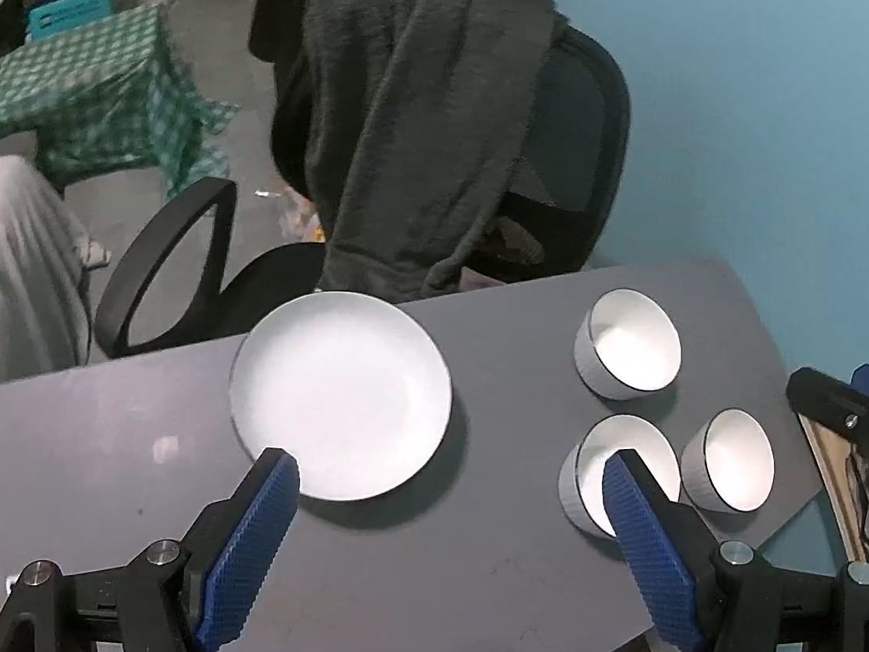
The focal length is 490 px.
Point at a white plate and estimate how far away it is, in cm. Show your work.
Pixel: (342, 393)
Opposite edges: (252, 330), (430, 458)
Apparent size = sqrt((430 - 252)^2 + (458 - 330)^2) = 219 px
Real size ≈ 16.3 cm
Depth = focal length * real size / apparent size = 490 * 16.3 / 219 = 36.5 cm
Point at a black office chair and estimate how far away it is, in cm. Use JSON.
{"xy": [529, 171], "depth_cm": 55.2}
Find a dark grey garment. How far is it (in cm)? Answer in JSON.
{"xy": [420, 110], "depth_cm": 49.6}
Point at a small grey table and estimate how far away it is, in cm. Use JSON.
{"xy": [372, 605], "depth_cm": 30.9}
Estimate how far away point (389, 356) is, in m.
0.387
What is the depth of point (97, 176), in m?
1.122
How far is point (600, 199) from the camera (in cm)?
49.6
